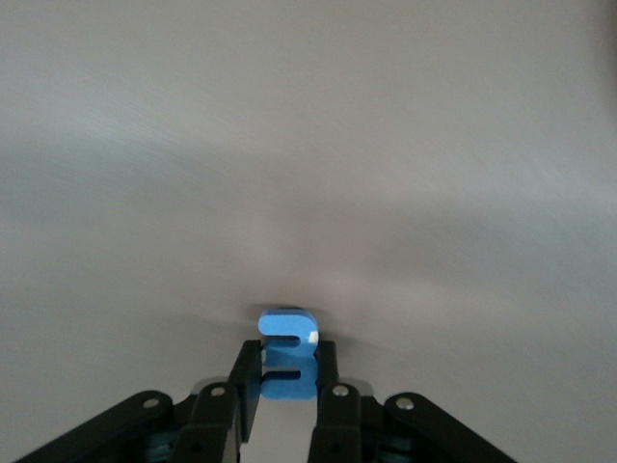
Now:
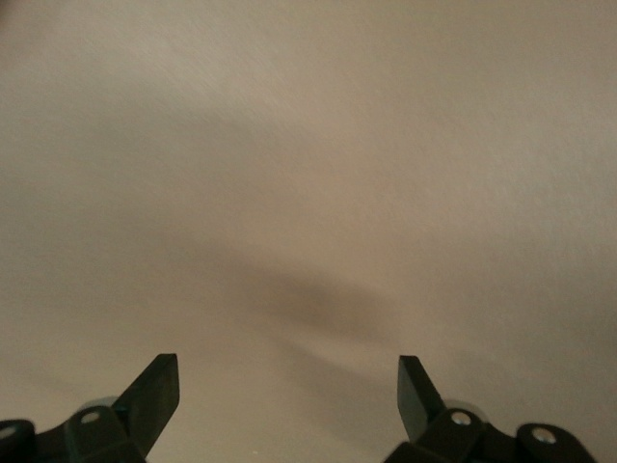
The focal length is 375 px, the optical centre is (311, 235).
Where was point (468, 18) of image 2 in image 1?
[311, 190]
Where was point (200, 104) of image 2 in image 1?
[52, 327]
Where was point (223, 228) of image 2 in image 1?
hidden
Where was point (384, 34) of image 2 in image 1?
[229, 220]
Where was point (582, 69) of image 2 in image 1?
[439, 219]
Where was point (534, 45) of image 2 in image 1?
[385, 204]
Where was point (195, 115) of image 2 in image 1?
[49, 339]
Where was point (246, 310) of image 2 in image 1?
out of view
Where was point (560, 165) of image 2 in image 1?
[446, 313]
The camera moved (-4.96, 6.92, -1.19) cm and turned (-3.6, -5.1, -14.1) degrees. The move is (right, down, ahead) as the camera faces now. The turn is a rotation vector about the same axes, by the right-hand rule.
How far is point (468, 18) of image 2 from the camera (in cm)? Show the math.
In image 1: (311, 190)
Lens distortion: small
With the camera's turn undone = (311, 190) rotated by (3.6, 5.1, 14.1) degrees = (358, 171)
Parallax in y = 171 - 18 = 153 px
Pixels from centre = 171 - 235 = -64 px
Depth = (focal length · move down - pixels from centre · move ahead) / parallax = (375 · 6.92 - (-64) · (-1.19)) / 153 = (2595 - 76.16) / 153 = 2518.84 / 153 = 16.5 cm
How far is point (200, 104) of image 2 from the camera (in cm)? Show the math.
In image 1: (52, 327)
Lens distortion: small
With the camera's turn undone = (52, 327) rotated by (3.6, 5.1, 14.1) degrees = (89, 241)
Parallax in y = 241 - 104 = 137 px
Pixels from centre = 241 - 235 = 6 px
Depth = (focal length · move down - pixels from centre · move ahead) / parallax = (375 · 6.92 - 6 · (-1.19)) / 137 = (2595 - (-7.14)) / 137 = 2602.14 / 137 = 19.0 cm
